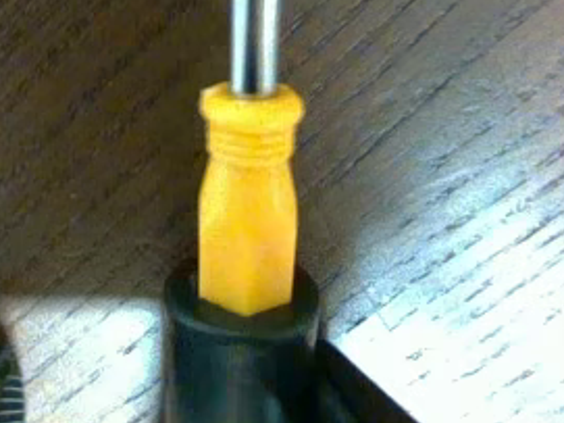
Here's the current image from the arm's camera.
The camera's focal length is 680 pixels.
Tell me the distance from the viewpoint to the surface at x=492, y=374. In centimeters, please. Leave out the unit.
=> 10.5
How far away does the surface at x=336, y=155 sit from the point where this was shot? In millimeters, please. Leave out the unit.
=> 85
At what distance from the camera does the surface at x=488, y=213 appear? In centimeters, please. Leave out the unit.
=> 9.2
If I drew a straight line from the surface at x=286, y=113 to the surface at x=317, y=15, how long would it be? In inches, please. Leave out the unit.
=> 0.5
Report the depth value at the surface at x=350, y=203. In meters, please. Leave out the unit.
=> 0.088
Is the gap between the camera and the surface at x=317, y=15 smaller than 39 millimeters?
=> No
